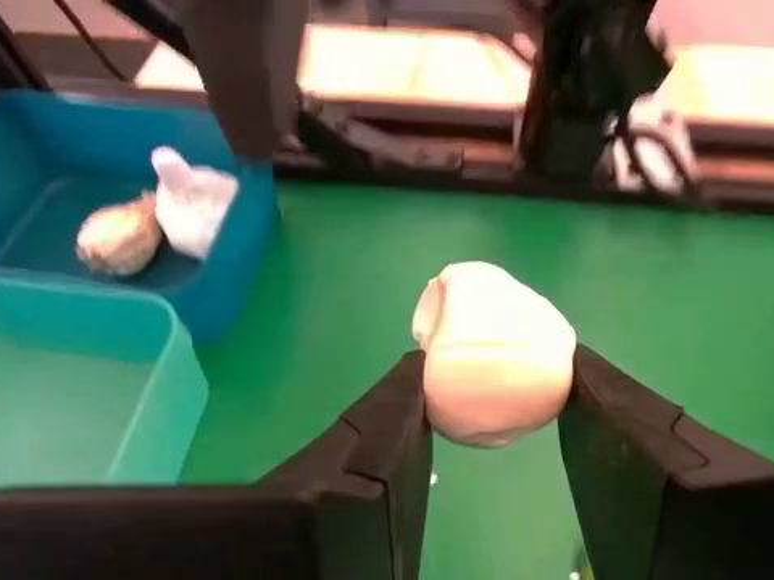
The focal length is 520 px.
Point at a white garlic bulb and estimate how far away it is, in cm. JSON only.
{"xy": [492, 353], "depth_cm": 8.9}
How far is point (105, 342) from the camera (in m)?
0.274
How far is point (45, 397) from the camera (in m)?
0.276
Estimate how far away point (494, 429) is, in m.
0.087
